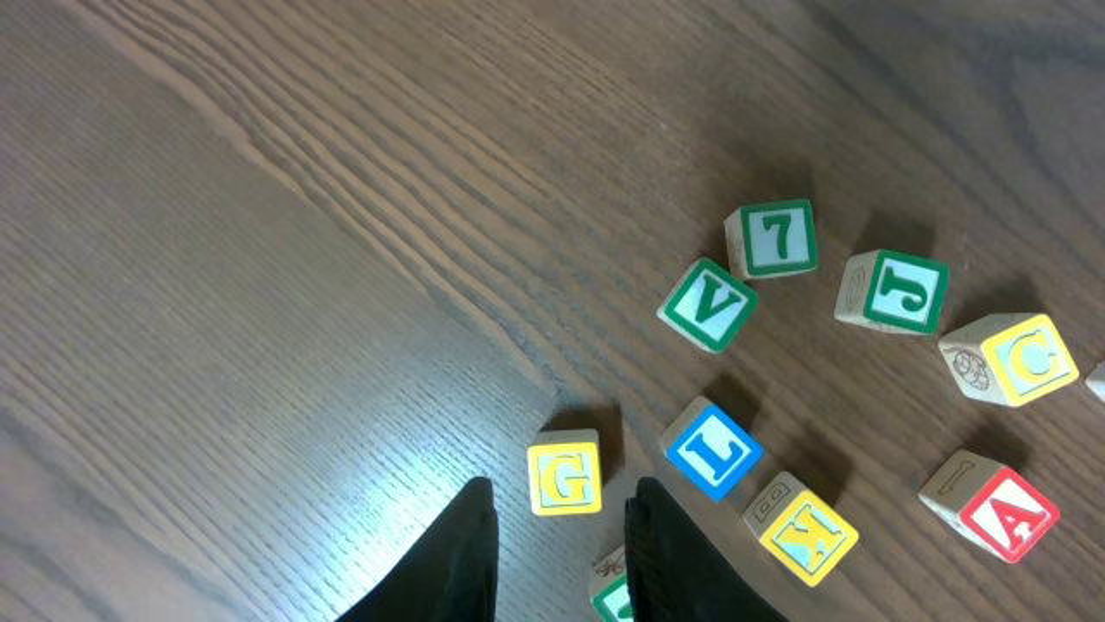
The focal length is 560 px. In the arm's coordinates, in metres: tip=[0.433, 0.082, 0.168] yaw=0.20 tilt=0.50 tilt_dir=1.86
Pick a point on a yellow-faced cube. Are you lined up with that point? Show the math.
Yellow-faced cube: pixel (561, 455)
Where the gripper would land: (572, 398)
Gap right in the picture ≈ -0.004 m
Gap up in the picture ≈ -0.022 m
Picture right, in the arm's axes = (cos(yaw), sin(yaw)) = (cos(0.20), sin(0.20)) = (0.980, 0.199)
Picture up, in the arm's axes = (-sin(yaw), cos(yaw)) = (-0.199, 0.980)
Move = gap right × picture right + gap up × picture up = -0.004 × (0.980, 0.199) + (-0.022) × (-0.199, 0.980) = (0.000, -0.022) m
New position = tip + move = (0.433, 0.082) + (0.000, -0.022) = (0.433, 0.060) m
Distance to move = √(0.000² + (-0.022)²) = 0.022 m
Lined up (within 0.02 m)? 0.022 ≥ 0.02, so no
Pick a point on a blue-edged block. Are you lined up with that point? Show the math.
Blue-edged block: pixel (712, 450)
Where the gripper would land: (572, 398)
Gap right in the picture ≈ 0.059 m
Gap up in the picture ≈ -0.018 m
Picture right, in the arm's axes = (cos(yaw), sin(yaw)) = (cos(0.20), sin(0.20)) = (0.980, 0.199)
Picture up, in the arm's axes = (-sin(yaw), cos(yaw)) = (-0.199, 0.980)
Move = gap right × picture right + gap up × picture up = 0.059 × (0.980, 0.199) + (-0.018) × (-0.199, 0.980) = (0.061, -0.006) m
New position = tip + move = (0.433, 0.082) + (0.061, -0.006) = (0.494, 0.076) m
Distance to move = √(0.061² + (-0.006)²) = 0.061 m
Lined up (within 0.02 m)? 0.061 ≥ 0.02, so no
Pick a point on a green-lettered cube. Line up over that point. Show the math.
Green-lettered cube: pixel (708, 308)
Where the gripper would land: (572, 398)
Gap right in the picture ≈ 0.057 m
Gap up in the picture ≈ 0.041 m
Picture right, in the arm's axes = (cos(yaw), sin(yaw)) = (cos(0.20), sin(0.20)) = (0.980, 0.199)
Picture up, in the arm's axes = (-sin(yaw), cos(yaw)) = (-0.199, 0.980)
Move = gap right × picture right + gap up × picture up = 0.057 × (0.980, 0.199) + 0.041 × (-0.199, 0.980) = (0.048, 0.052) m
New position = tip + move = (0.433, 0.082) + (0.048, 0.052) = (0.481, 0.134) m
Distance to move = √(0.048² + 0.052²) = 0.071 m
Lined up before the move (within 0.02 m)? 0.071 ≥ 0.02, so no
